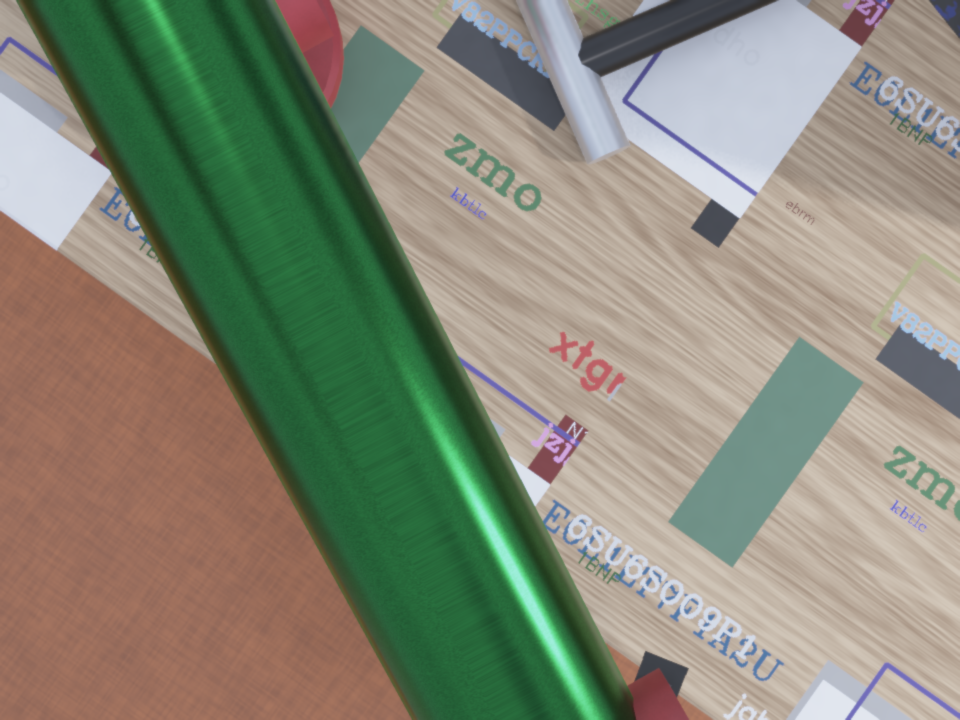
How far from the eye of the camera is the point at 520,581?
757 mm

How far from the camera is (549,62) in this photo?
47.73 inches

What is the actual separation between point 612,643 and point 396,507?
51.2 cm

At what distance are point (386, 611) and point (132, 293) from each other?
1.706ft

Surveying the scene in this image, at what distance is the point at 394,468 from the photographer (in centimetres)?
73.4

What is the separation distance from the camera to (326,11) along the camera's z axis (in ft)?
3.938

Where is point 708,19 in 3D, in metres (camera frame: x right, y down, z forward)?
(0.129, -0.193, 1.211)

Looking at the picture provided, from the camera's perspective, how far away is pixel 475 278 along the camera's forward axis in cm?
123.1

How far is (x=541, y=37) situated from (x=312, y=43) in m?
0.195

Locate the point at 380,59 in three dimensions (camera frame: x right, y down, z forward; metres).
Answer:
(-0.057, -0.174, 1.235)

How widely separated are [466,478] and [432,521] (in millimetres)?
19

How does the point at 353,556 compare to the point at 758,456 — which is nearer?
the point at 353,556

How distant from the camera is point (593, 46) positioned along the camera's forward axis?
1.209 meters

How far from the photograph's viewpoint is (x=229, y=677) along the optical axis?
206.9 centimetres

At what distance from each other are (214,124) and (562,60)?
1.757 ft

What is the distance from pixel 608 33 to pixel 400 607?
54.3cm

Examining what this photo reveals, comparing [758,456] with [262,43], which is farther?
[758,456]

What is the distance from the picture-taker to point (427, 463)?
73.7cm

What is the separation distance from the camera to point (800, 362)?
123.0 cm

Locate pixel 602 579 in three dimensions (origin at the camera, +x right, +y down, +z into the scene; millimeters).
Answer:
(70, 126, 1227)

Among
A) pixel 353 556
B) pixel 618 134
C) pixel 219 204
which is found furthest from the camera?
pixel 618 134

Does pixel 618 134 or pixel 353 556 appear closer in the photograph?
pixel 353 556

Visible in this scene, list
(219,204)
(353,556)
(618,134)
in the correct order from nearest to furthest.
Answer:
(219,204) < (353,556) < (618,134)
